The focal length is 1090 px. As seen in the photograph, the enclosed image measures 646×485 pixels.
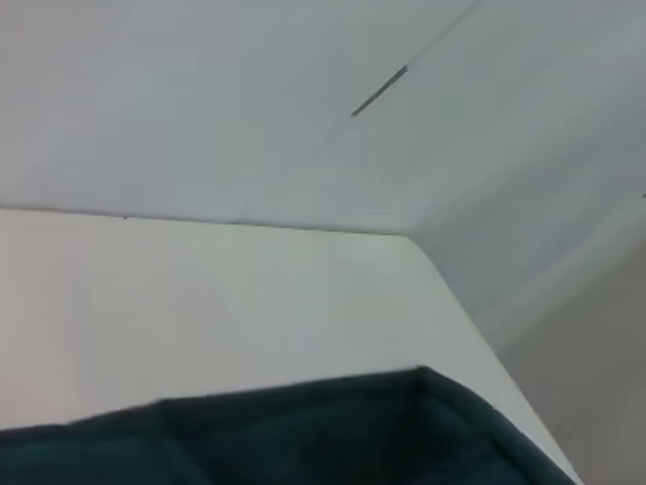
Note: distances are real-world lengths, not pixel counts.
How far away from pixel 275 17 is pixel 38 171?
0.413 feet

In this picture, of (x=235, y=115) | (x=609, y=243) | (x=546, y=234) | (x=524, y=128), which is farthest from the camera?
(x=609, y=243)

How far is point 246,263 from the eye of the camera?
0.65 m

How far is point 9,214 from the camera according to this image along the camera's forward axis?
1.687 feet

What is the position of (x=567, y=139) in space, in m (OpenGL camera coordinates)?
(0.201, 0.085, -0.887)

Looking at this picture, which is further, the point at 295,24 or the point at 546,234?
the point at 546,234

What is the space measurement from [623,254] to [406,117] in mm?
891

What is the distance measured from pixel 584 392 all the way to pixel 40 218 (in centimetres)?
116.0

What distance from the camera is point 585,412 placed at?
1.55 meters

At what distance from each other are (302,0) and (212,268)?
7.48 inches

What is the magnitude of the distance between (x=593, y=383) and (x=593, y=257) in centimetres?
24.3

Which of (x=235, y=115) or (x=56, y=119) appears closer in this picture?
(x=56, y=119)

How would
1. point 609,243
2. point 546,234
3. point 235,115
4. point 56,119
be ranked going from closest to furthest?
1. point 56,119
2. point 235,115
3. point 546,234
4. point 609,243

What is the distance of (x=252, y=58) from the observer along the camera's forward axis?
508 mm

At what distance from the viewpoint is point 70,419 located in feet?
1.51

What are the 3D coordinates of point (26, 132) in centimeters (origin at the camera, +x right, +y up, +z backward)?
(-12.3, 4.6, -46.4)

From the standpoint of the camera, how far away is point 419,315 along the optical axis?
0.80 metres

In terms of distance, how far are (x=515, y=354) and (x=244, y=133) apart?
1.09 metres

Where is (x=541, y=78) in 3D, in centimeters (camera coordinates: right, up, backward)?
(14.7, 11.1, -72.7)

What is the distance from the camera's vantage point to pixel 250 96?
1.767ft

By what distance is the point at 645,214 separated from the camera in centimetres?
133.0

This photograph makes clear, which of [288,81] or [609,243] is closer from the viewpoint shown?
[288,81]

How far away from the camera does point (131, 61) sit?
0.46 metres
